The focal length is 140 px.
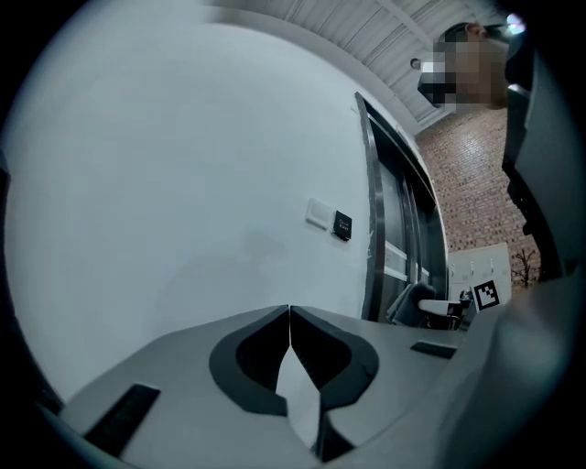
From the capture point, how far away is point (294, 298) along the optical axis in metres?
0.34

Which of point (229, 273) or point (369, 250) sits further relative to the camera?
point (369, 250)

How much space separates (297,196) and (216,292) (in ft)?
1.11

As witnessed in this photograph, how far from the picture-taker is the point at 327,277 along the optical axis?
1.289 feet

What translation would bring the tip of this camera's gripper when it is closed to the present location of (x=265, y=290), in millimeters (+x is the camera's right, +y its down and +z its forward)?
(-72, 93, 202)

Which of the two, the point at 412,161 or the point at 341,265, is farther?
the point at 412,161

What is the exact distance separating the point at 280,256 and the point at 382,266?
402mm

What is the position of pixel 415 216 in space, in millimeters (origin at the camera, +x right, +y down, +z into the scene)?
(1291, -138, 1175)

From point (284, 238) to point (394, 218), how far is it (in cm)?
112.9

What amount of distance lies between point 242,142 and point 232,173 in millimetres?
127

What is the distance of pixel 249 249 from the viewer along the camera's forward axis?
12.67 inches

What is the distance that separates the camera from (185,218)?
27.3cm

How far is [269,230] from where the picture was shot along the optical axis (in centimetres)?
35.5

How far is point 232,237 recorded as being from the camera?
31.1cm

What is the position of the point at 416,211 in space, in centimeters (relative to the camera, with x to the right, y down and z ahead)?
(132.6, -20.0, 118.9)

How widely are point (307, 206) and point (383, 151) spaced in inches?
53.98

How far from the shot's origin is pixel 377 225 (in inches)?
20.30

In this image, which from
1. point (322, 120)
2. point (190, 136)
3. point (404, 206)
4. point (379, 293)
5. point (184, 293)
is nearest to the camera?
point (184, 293)

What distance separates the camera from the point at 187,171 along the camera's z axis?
0.29 m

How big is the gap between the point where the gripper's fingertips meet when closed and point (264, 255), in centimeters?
23.7

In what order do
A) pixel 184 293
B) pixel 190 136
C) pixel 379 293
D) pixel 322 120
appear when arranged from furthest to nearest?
pixel 322 120
pixel 379 293
pixel 190 136
pixel 184 293

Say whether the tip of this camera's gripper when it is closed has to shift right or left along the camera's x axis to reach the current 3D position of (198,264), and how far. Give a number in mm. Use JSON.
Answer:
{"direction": "left", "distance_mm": 215}

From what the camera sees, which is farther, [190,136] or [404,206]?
[404,206]

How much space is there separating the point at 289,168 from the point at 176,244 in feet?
1.27

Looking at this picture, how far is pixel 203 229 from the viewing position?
28.7 cm

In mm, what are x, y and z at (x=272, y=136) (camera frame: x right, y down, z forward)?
(-73, -337, 439)

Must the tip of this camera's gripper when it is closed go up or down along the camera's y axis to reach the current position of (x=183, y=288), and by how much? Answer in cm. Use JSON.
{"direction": "down", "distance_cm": 7.2}
